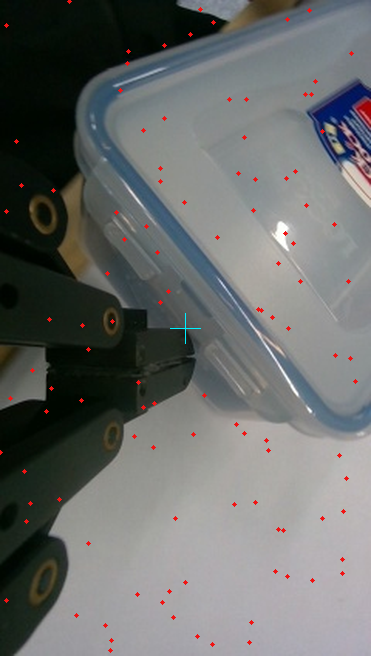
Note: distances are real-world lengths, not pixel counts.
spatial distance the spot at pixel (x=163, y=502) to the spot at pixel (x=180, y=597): 0.040 m.
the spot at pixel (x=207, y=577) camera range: 0.150 m.
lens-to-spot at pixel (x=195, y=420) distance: 0.163 m.
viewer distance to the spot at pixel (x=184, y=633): 0.142 m.
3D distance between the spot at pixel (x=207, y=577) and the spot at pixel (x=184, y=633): 0.022 m.
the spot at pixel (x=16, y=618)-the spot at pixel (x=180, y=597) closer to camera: The spot at pixel (x=16, y=618).
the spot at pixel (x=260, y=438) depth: 0.174 m.
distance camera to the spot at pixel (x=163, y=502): 0.149 m.
